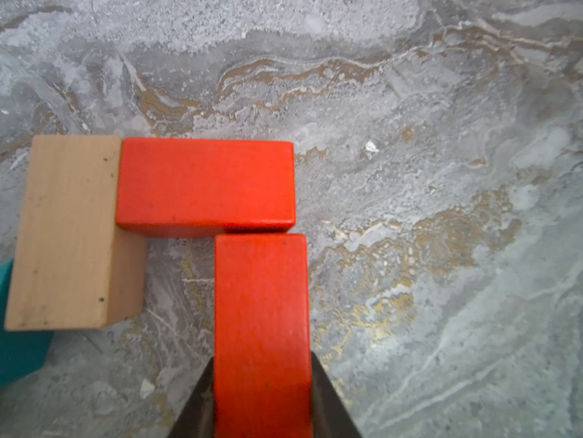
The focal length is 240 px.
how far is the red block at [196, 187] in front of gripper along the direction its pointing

16 millimetres.

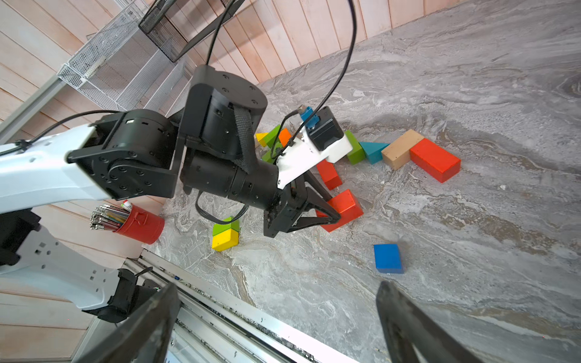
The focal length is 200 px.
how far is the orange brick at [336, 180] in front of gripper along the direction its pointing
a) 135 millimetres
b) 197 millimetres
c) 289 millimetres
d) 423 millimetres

c

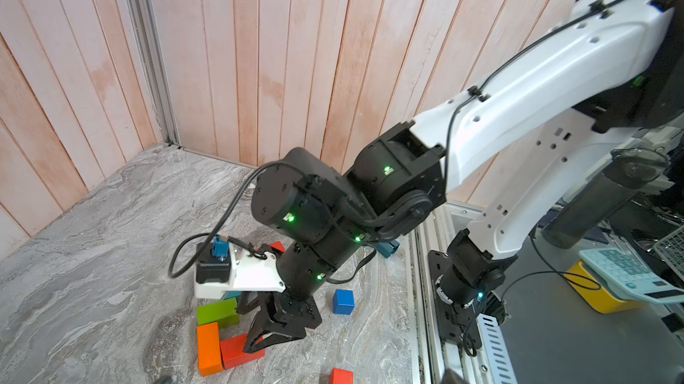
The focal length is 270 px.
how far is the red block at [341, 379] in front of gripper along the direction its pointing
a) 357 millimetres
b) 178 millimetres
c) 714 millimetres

b

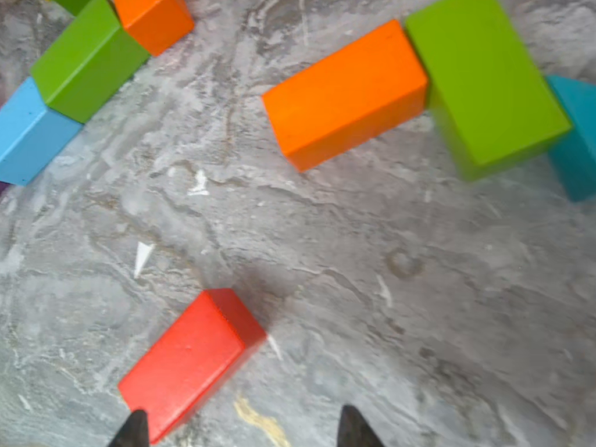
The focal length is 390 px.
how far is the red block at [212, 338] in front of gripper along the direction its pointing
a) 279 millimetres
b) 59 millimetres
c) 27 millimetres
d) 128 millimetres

b

